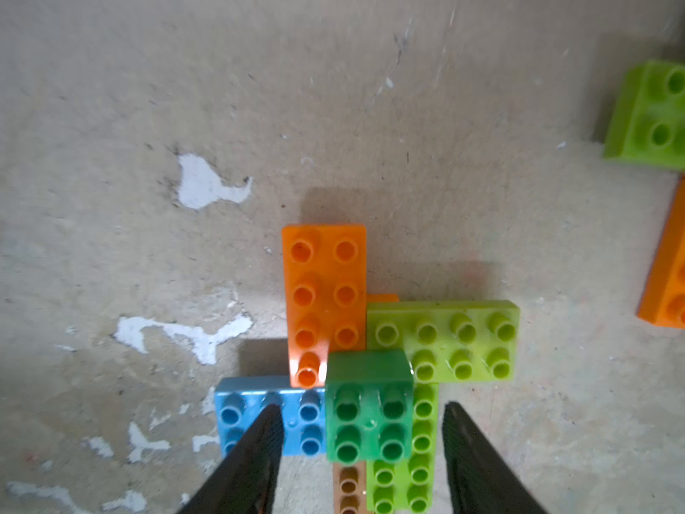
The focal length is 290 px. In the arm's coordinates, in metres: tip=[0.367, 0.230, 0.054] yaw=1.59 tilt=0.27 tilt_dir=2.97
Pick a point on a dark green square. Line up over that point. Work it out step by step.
Dark green square: at (369, 404)
Where the gripper would land: (361, 406)
Error right in the picture ≈ 0.004 m
Error up in the picture ≈ 0.000 m
Picture right, in the arm's axes = (cos(yaw), sin(yaw)) = (cos(1.59), sin(1.59)) = (-0.019, 1.000)
Picture up, in the arm's axes = (-sin(yaw), cos(yaw)) = (-1.000, -0.019)
Move = error right × picture right + error up × picture up = 0.004 × (-0.019, 1.000) + 0.000 × (-1.000, -0.019) = (0.000, 0.004) m
New position = tip + move = (0.367, 0.230) + (0.000, 0.004) = (0.367, 0.234) m
Length of the move = √(0.000² + 0.004²) = 0.004 m
Lined up before the move (within 0.02 m)? 0.004 < 0.02, so yes
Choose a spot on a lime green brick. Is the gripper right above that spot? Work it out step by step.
Lime green brick: at (445, 342)
Where the gripper would land: (361, 406)
Error right in the picture ≈ 0.036 m
Error up in the picture ≈ 0.012 m
Picture right, in the arm's axes = (cos(yaw), sin(yaw)) = (cos(1.59), sin(1.59)) = (-0.019, 1.000)
Picture up, in the arm's axes = (-sin(yaw), cos(yaw)) = (-1.000, -0.019)
Move = error right × picture right + error up × picture up = 0.036 × (-0.019, 1.000) + 0.012 × (-1.000, -0.019) = (-0.013, 0.036) m
New position = tip + move = (0.367, 0.230) + (-0.013, 0.036) = (0.354, 0.266) m
Length of the move = √((-0.013)² + 0.036²) = 0.038 m
Lined up (within 0.02 m)? 0.038 ≥ 0.02, so no
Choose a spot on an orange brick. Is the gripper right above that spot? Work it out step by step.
Orange brick: at (325, 294)
Where the gripper would land: (361, 406)
Error right in the picture ≈ -0.012 m
Error up in the picture ≈ 0.032 m
Picture right, in the arm's axes = (cos(yaw), sin(yaw)) = (cos(1.59), sin(1.59)) = (-0.019, 1.000)
Picture up, in the arm's axes = (-sin(yaw), cos(yaw)) = (-1.000, -0.019)
Move = error right × picture right + error up × picture up = -0.012 × (-0.019, 1.000) + 0.032 × (-1.000, -0.019) = (-0.032, -0.013) m
New position = tip + move = (0.367, 0.230) + (-0.032, -0.013) = (0.335, 0.217) m
Length of the move = √((-0.032)² + (-0.013)²) = 0.035 m
Lined up (within 0.02 m)? 0.035 ≥ 0.02, so no
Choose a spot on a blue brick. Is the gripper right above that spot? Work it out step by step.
Blue brick: at (236, 400)
Where the gripper would land: (361, 406)
Error right in the picture ≈ -0.050 m
Error up in the picture ≈ -0.010 m, after correcting for the viewing angle (in raw pixels, the point is above the landing spot)
Picture right, in the arm's axes = (cos(yaw), sin(yaw)) = (cos(1.59), sin(1.59)) = (-0.019, 1.000)
Picture up, in the arm's axes = (-sin(yaw), cos(yaw)) = (-1.000, -0.019)
Move = error right × picture right + error up × picture up = -0.050 × (-0.019, 1.000) + (-0.010) × (-1.000, -0.019) = (0.011, -0.050) m
New position = tip + move = (0.367, 0.230) + (0.011, -0.050) = (0.378, 0.180) m
Length of the move = √(0.011² + (-0.050)²) = 0.051 m
Lined up (within 0.02 m)? 0.051 ≥ 0.02, so no
